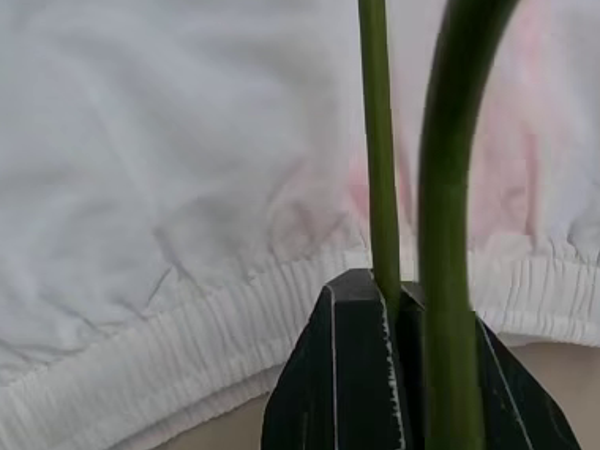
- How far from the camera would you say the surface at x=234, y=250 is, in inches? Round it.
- approx. 6 inches
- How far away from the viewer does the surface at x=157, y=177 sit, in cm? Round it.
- approx. 16 centimeters
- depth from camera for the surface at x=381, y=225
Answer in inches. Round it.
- approx. 3 inches
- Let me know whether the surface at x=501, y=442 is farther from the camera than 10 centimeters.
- no
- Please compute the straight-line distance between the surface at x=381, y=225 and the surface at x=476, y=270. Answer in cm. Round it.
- approx. 9 centimeters
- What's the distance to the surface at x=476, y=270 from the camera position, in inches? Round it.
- approx. 7 inches
